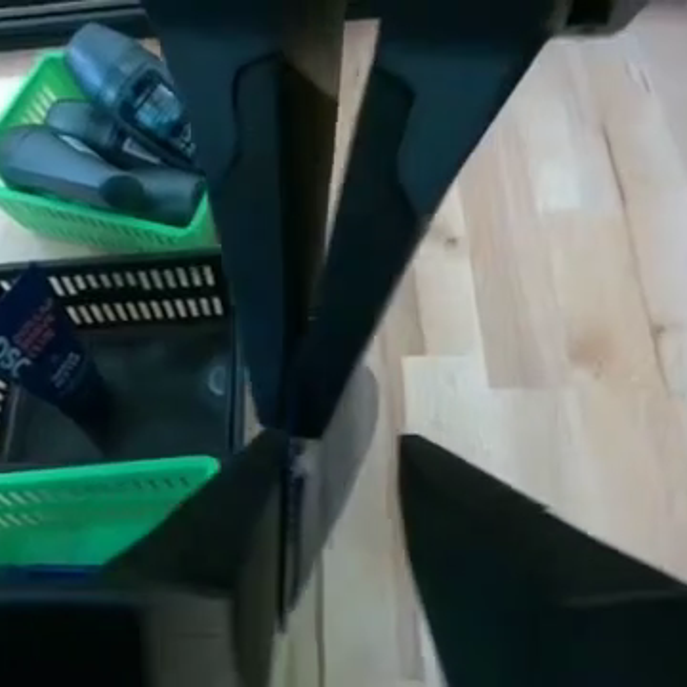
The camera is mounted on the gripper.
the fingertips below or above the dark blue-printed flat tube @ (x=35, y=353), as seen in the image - Below
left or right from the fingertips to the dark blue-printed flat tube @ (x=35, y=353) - Left
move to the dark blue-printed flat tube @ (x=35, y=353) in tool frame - 12.4 cm left / 4.1 cm down / 16.1 cm forward
